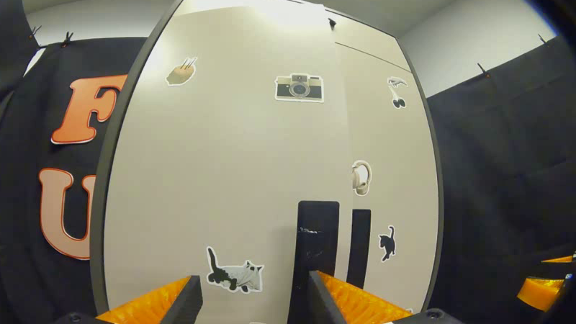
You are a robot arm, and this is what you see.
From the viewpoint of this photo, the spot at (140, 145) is 22.4 centimetres away.
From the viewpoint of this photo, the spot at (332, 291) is 11.8 centimetres away.
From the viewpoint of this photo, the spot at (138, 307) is 7.7 centimetres away.
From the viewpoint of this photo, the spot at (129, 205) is 20.2 centimetres away.
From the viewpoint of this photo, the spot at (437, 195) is 36.9 centimetres away.
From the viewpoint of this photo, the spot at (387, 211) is 30.9 centimetres away.
